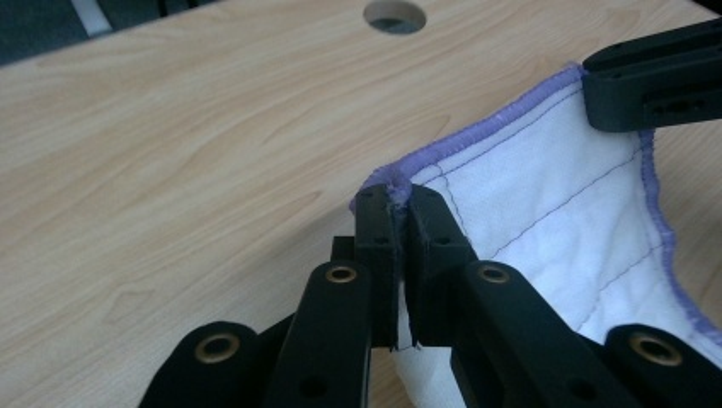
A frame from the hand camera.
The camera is 167 millimetres above the table.
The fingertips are 67 millimetres off the table.
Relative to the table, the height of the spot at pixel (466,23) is 0 millimetres.
